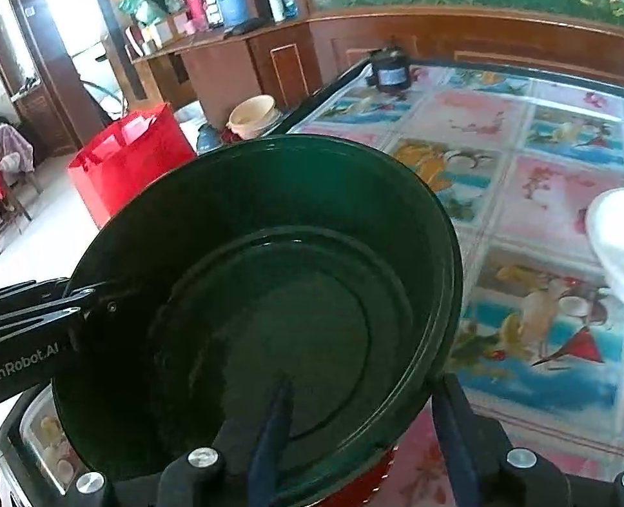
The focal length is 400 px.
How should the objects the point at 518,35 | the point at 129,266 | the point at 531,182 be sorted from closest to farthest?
1. the point at 129,266
2. the point at 531,182
3. the point at 518,35

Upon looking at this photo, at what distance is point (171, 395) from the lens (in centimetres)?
17.9

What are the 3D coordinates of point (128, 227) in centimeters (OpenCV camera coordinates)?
(-9.9, -1.5, 19.8)

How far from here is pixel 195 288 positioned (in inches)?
8.33

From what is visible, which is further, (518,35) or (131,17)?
(131,17)

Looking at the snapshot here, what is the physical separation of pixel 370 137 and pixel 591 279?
1.027 feet

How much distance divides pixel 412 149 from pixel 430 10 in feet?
3.23

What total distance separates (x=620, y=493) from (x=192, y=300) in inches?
8.00

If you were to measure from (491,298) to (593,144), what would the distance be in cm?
28.2

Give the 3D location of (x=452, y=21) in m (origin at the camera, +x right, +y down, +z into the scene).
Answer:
(0.430, -0.765, 1.077)

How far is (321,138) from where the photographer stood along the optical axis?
7.43 inches

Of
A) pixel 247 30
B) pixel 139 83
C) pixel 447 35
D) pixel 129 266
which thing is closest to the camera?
pixel 129 266

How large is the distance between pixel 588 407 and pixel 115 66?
8.381 feet

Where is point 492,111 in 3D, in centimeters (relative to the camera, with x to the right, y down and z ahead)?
(23.6, -19.5, 46.9)

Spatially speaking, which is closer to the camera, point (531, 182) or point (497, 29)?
point (531, 182)

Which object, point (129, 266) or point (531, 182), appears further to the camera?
point (531, 182)

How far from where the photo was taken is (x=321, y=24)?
1332 mm

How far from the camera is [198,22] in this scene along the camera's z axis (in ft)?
5.63

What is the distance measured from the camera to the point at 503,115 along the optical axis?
0.46 metres

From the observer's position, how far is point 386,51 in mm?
555

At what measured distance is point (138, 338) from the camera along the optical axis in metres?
0.19

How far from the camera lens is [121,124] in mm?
827

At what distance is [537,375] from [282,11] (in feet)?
5.19
